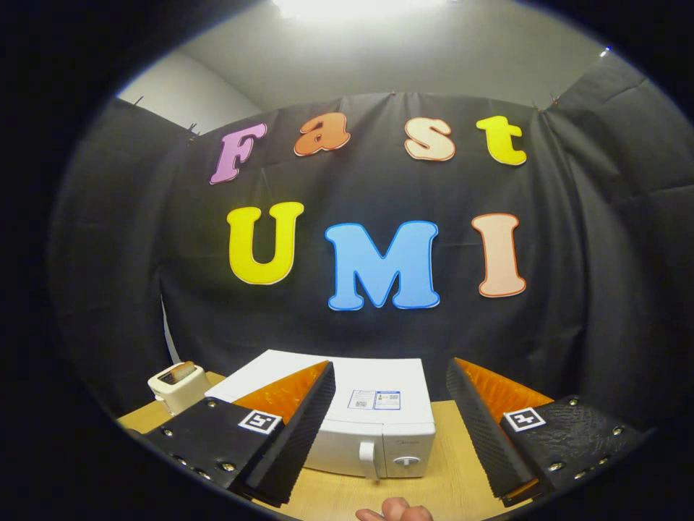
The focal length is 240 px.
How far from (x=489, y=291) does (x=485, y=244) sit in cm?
16.9

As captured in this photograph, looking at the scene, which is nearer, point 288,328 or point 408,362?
point 408,362

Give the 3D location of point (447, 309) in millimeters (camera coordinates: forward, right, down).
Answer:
(637, 293, 166)

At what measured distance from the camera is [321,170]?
773 mm

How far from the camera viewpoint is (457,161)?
682 mm

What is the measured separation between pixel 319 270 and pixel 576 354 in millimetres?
900

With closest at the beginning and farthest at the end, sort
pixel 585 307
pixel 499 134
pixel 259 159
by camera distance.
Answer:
pixel 585 307, pixel 499 134, pixel 259 159

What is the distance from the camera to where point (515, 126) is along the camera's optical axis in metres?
0.637

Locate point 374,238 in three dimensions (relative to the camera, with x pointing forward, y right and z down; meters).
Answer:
(0.705, 0.080, -0.076)

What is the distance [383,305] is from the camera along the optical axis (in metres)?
0.680

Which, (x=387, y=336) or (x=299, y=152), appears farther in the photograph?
(x=299, y=152)

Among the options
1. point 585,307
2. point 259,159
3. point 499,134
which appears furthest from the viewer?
point 259,159

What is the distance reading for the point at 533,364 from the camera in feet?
1.747

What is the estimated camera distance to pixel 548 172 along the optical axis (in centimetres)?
56.3

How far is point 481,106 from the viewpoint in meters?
0.683

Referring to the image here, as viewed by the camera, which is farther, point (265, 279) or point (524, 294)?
point (265, 279)

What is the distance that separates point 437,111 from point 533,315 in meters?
0.955

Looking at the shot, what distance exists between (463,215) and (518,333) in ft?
1.560

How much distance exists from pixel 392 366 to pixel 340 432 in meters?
0.239

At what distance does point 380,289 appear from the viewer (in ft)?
2.248

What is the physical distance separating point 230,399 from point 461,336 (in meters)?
0.640

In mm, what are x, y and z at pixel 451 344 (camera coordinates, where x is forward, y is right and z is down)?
(623, 307, 292)

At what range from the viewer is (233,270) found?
0.802m
